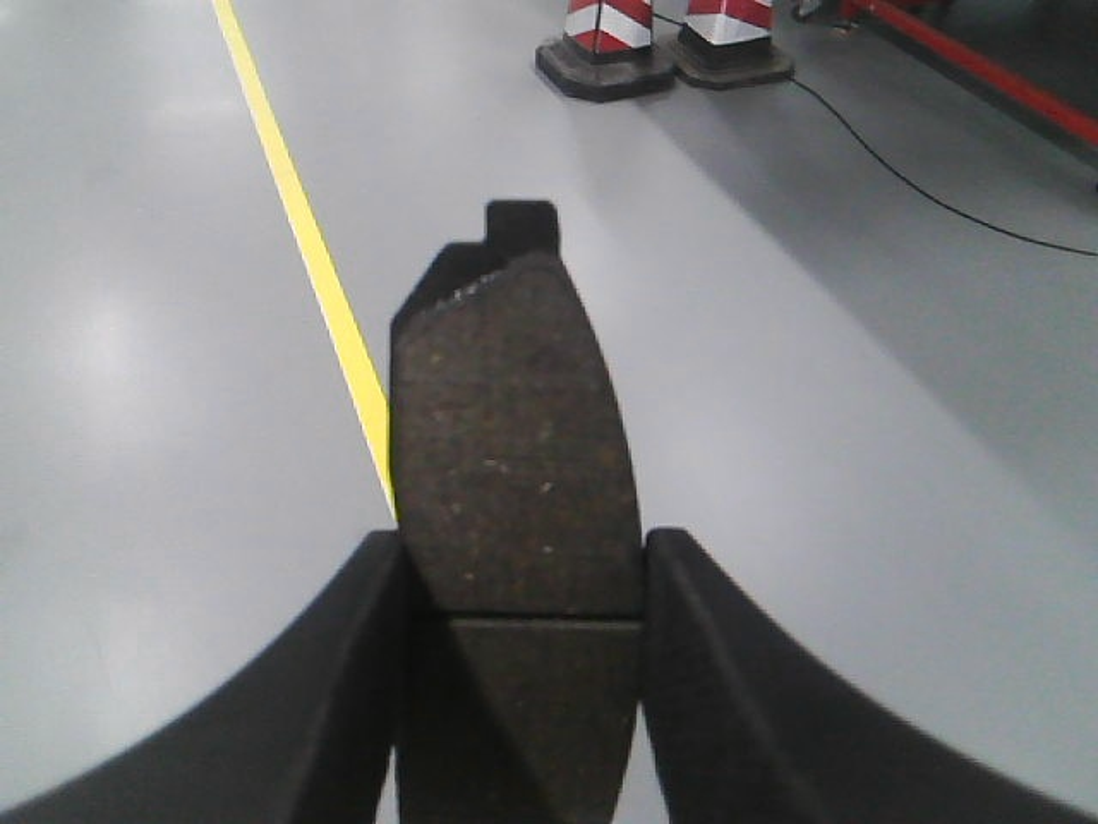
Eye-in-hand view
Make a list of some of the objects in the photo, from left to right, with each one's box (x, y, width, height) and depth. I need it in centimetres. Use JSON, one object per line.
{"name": "red white striped post", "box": [535, 0, 139, 101], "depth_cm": 246.0}
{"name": "red white striped post", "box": [667, 0, 126, 89], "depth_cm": 254.3}

